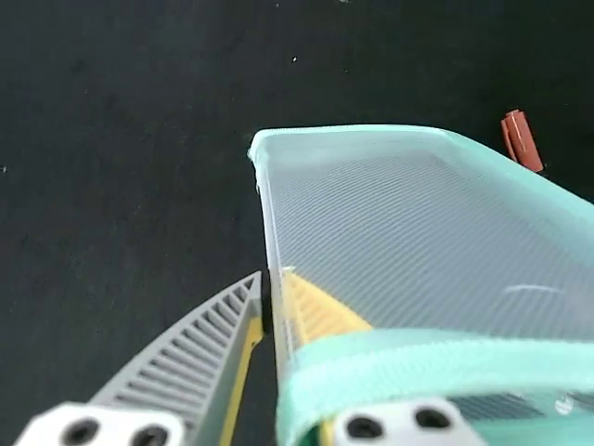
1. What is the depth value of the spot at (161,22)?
Around 26.8cm
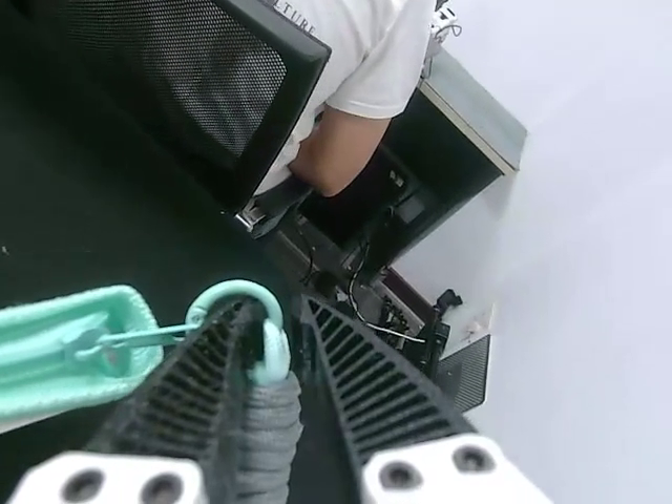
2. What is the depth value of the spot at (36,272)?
Around 34.1cm
